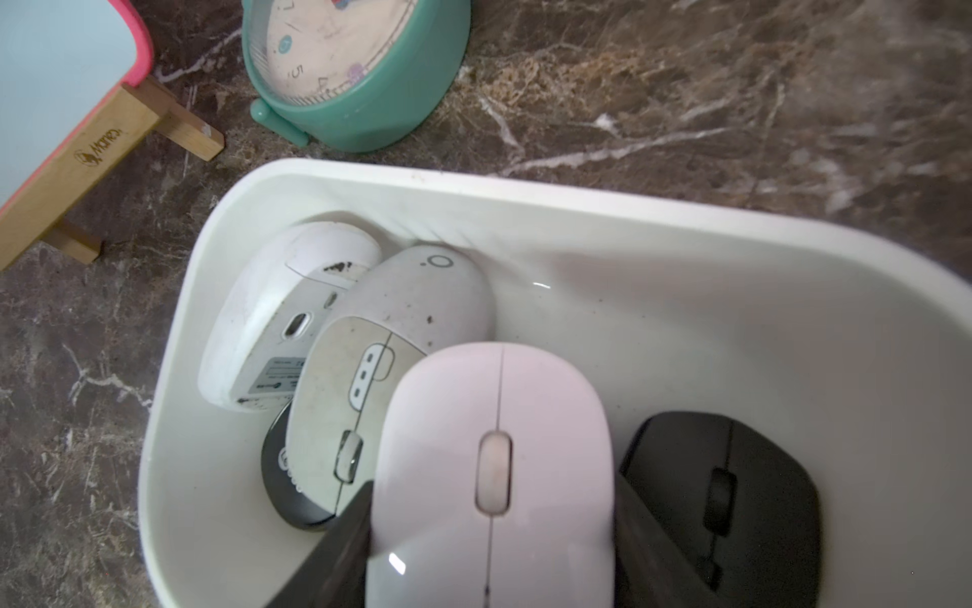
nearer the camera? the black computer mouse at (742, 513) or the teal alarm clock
the black computer mouse
